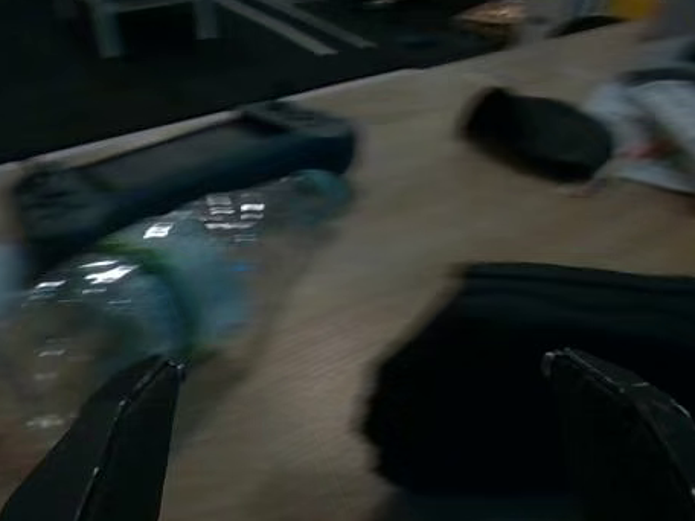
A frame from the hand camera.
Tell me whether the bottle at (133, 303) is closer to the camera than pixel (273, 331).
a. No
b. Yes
b. Yes
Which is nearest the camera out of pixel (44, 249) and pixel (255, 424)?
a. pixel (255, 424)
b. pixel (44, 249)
a. pixel (255, 424)
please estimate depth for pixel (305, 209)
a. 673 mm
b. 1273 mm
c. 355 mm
c. 355 mm
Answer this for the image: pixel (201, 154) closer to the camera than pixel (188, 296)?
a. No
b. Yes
a. No
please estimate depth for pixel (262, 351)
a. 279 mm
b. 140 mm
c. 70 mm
a. 279 mm
